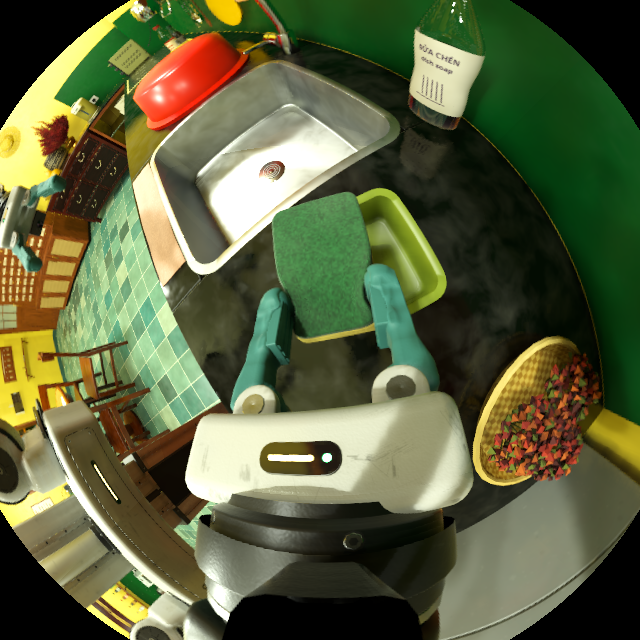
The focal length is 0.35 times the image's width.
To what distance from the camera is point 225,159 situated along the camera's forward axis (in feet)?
1.564

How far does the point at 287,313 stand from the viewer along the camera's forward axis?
0.387ft

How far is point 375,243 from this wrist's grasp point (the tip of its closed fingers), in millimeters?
164

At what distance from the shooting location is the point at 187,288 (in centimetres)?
31.6

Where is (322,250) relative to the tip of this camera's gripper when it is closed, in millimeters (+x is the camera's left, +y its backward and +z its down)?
(3, -5, -26)

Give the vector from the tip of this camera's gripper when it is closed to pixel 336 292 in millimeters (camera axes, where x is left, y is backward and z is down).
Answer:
(-4, 1, -1)

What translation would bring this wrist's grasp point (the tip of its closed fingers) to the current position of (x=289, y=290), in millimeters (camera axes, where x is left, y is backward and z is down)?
(22, -3, -2)

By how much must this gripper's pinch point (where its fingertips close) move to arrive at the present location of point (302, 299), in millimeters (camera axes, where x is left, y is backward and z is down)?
(14, -1, 3)

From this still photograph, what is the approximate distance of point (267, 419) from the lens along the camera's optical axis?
0.169 ft

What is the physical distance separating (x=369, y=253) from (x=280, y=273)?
0.173 feet

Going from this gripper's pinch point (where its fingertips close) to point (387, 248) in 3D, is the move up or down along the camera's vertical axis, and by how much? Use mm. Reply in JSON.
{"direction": "up", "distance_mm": 71}

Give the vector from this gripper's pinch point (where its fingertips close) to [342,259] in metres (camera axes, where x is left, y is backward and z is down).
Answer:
(-0.008, 0.000, -0.020)

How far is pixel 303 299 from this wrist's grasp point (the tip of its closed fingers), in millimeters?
14

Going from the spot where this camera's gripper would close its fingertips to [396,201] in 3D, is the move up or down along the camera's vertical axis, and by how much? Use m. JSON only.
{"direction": "up", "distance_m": 0.103}

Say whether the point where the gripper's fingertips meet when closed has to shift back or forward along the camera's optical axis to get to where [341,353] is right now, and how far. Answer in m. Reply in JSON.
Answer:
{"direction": "forward", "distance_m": 0.149}

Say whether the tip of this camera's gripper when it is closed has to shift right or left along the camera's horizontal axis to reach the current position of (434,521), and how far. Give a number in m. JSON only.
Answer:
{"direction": "right", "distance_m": 0.019}

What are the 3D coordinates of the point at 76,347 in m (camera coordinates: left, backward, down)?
(3.683, -1.918, 0.416)

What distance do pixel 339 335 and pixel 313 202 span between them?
0.089 meters

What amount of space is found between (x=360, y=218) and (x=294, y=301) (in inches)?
2.51

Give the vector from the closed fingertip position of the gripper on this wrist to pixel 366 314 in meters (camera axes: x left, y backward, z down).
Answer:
(-0.019, 0.010, 0.012)
